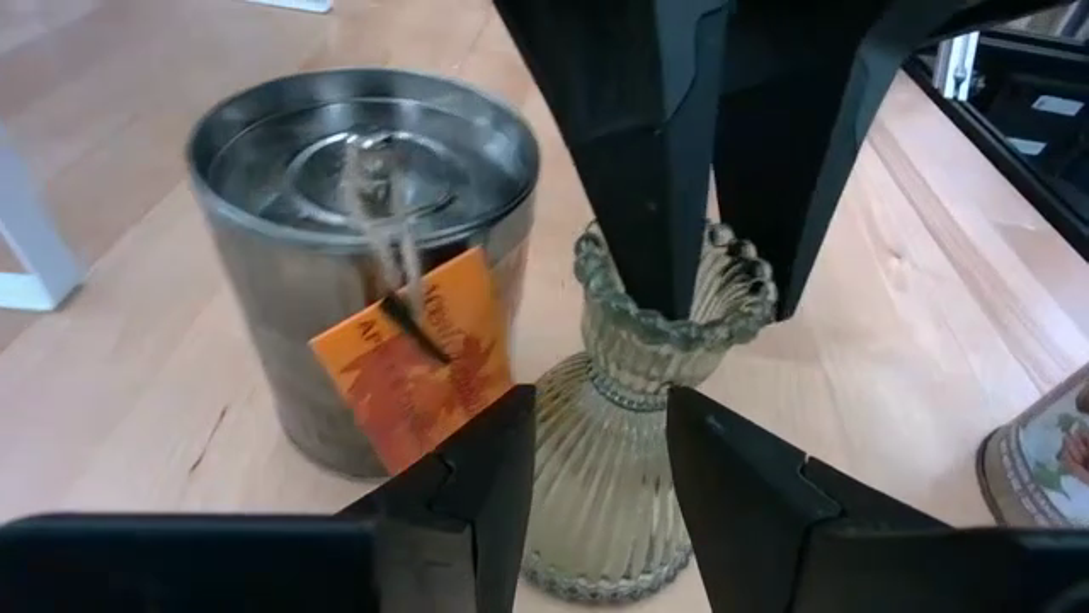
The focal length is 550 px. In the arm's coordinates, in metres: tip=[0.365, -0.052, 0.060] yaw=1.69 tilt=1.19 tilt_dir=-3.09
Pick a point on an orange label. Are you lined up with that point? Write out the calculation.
Orange label: at (429, 372)
Spot straight below the gripper: (578, 469)
Gap right in the picture ≈ -0.034 m
Gap up in the picture ≈ 0.000 m
Picture right, in the arm's axes = (cos(yaw), sin(yaw)) = (cos(1.69), sin(1.69)) = (-0.119, 0.993)
Picture up, in the arm's axes = (-sin(yaw), cos(yaw)) = (-0.993, -0.119)
Move = gap right × picture right + gap up × picture up = -0.034 × (-0.119, 0.993) + 0.000 × (-0.993, -0.119) = (0.004, -0.034) m
Goal = tip + move = (0.365, -0.052) + (0.004, -0.034) = (0.369, -0.086) m
Length of the move = √(0.004² + (-0.034)²) = 0.034 m
Lined up (within 0.02 m)? 0.034 ≥ 0.02, so no
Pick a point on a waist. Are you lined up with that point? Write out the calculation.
Waist: at (633, 395)
Spot straight below the gripper: (578, 469)
Gap right in the picture ≈ 0.009 m
Gap up in the picture ≈ 0.009 m
Picture right, in the arm's axes = (cos(yaw), sin(yaw)) = (cos(1.69), sin(1.69)) = (-0.119, 0.993)
Picture up, in the arm's axes = (-sin(yaw), cos(yaw)) = (-0.993, -0.119)
Move = gap right × picture right + gap up × picture up = 0.009 × (-0.119, 0.993) + 0.009 × (-0.993, -0.119) = (-0.010, 0.008) m
Goal = tip + move = (0.365, -0.052) + (-0.010, 0.008) = (0.355, -0.044) m
Length of the move = √((-0.010)² + 0.008²) = 0.013 m
Lined up (within 0.02 m)? 0.013 < 0.02, so yes
